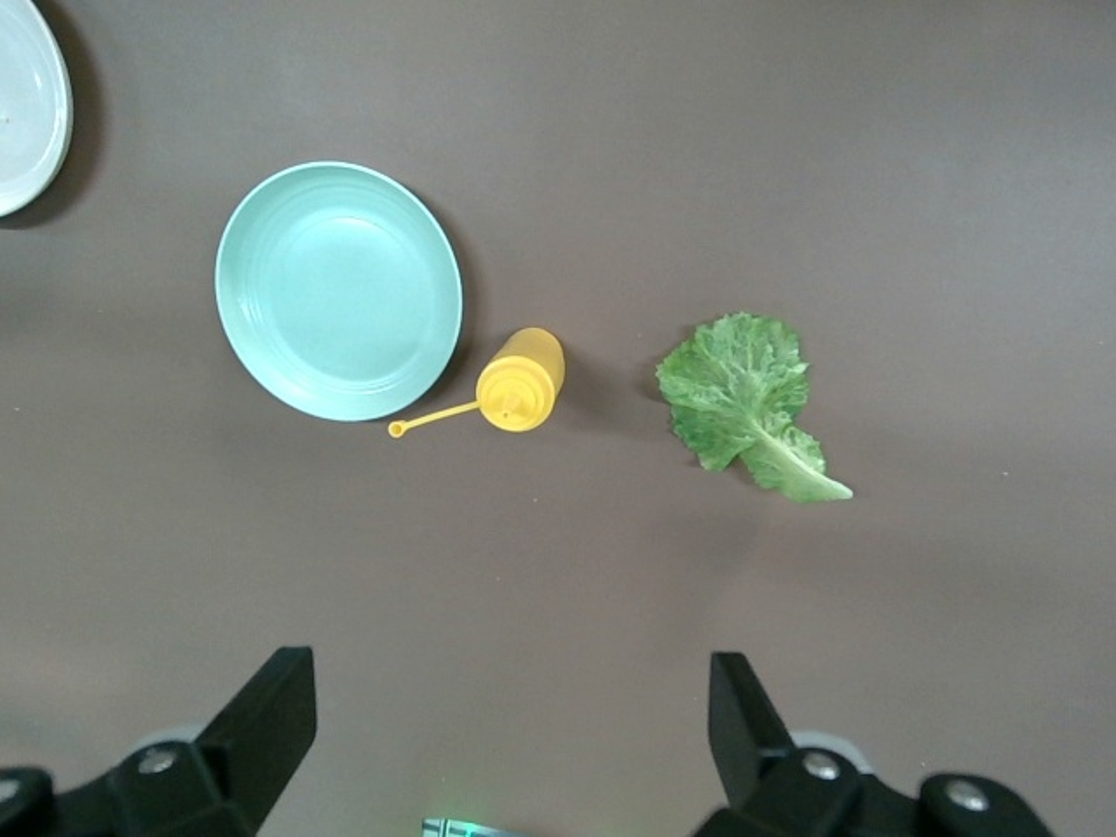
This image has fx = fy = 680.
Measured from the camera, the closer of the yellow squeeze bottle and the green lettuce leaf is the yellow squeeze bottle.
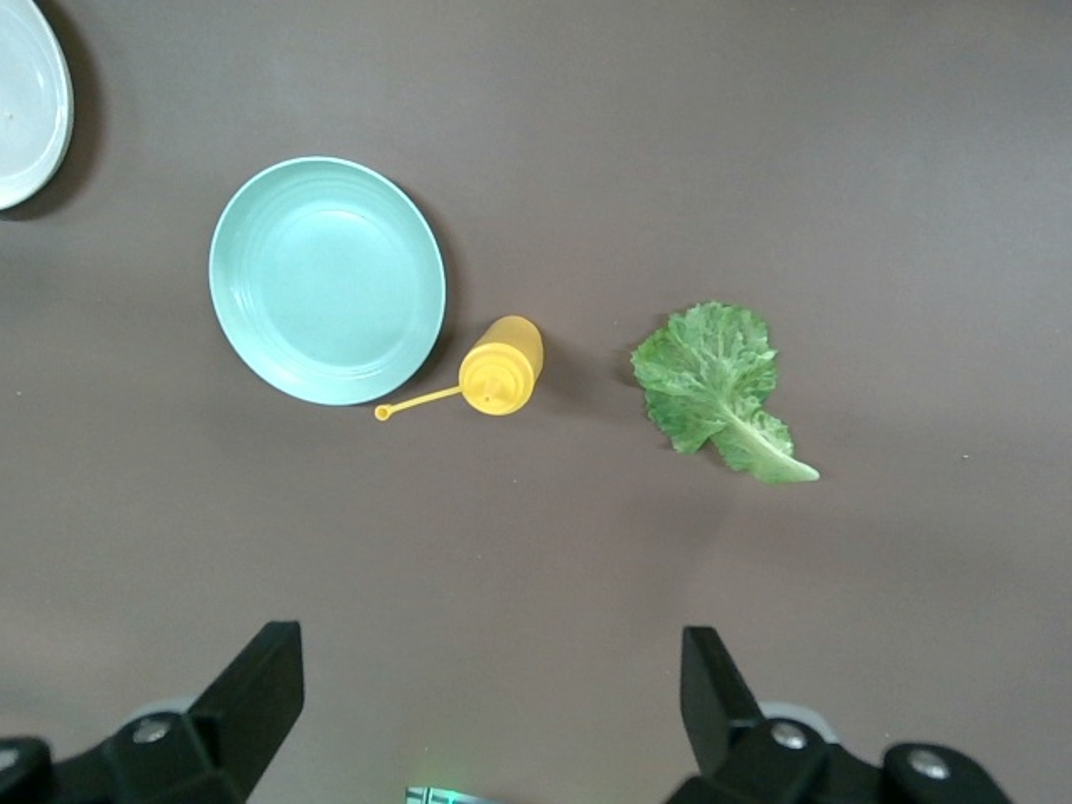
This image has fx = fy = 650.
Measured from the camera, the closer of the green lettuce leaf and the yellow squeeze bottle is the yellow squeeze bottle.
